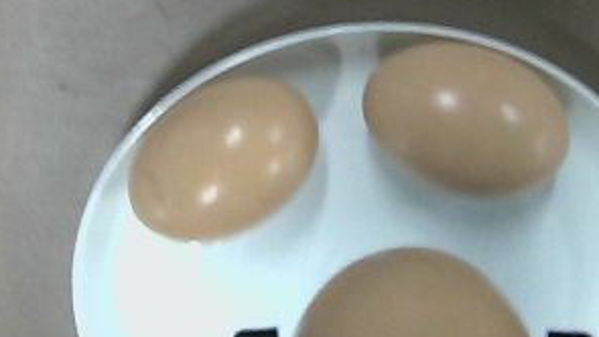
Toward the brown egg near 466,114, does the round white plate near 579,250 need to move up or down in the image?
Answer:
up
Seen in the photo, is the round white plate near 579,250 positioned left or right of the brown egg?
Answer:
right
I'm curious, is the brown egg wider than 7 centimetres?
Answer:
no
